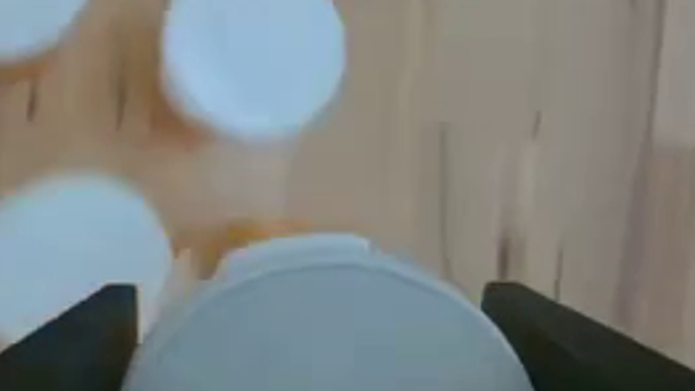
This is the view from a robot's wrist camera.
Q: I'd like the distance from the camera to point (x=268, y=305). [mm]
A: 85 mm
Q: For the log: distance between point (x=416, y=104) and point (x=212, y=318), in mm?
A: 211 mm
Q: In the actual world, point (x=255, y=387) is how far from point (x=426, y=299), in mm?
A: 19 mm
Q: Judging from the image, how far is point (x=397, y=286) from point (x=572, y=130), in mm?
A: 234 mm
